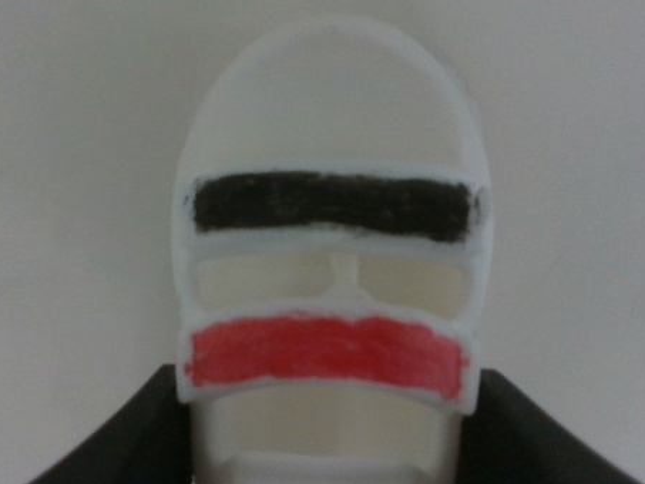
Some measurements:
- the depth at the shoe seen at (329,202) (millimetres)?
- 94mm.
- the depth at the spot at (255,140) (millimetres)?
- 99mm.
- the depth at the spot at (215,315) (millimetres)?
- 97mm.
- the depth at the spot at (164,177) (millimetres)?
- 147mm.
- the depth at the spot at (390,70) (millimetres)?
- 105mm.
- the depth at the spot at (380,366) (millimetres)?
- 91mm.
